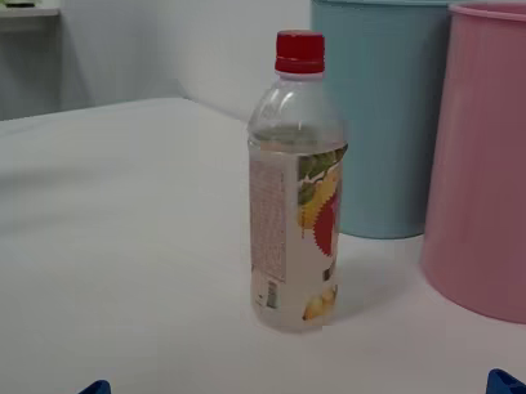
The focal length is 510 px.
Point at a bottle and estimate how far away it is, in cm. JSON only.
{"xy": [299, 183], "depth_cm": 32.6}
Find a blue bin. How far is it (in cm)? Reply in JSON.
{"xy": [375, 111], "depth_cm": 45.1}
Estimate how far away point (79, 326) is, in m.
0.385
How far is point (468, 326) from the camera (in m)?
0.393
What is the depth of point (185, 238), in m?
0.508
